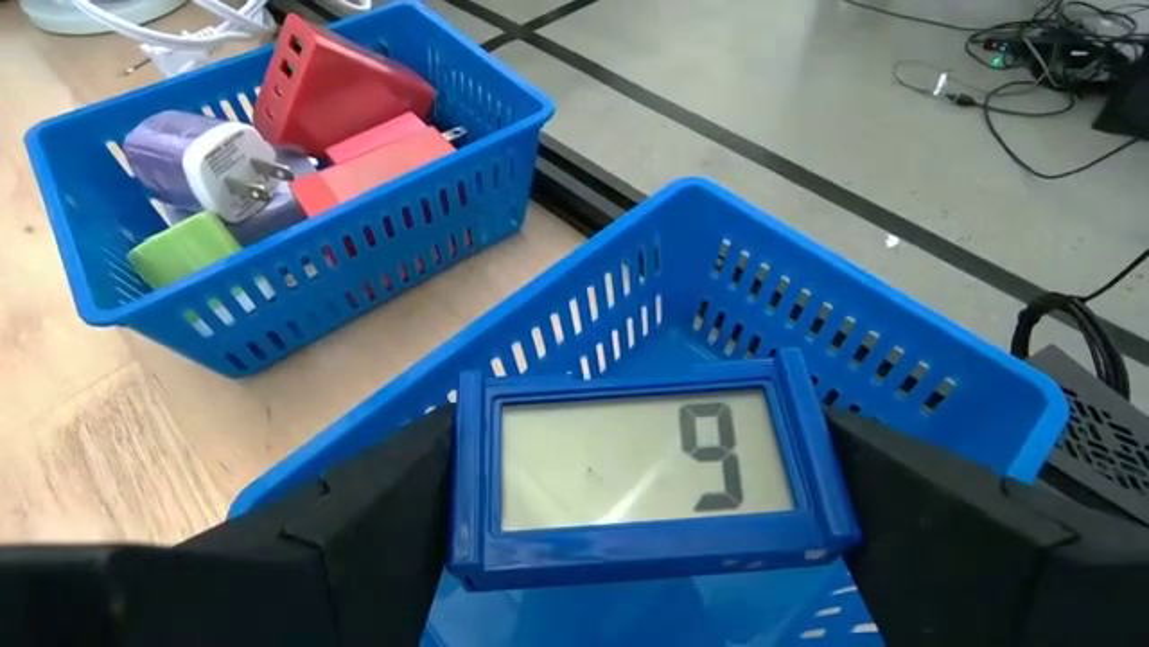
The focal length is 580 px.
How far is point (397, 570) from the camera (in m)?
0.077
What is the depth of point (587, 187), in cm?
23.1
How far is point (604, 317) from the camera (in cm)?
18.1
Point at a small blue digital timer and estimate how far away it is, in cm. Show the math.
Position in the image: (652, 477)
Edges: (454, 483), (833, 455)
Apparent size = √((833 - 454)² + (483 - 455)²) = 380 px
Physical size ≈ 6.1 cm
Distance from the camera = focal length · physical size / apparent size = 580 · 6.1 / 380 = 9.3 cm
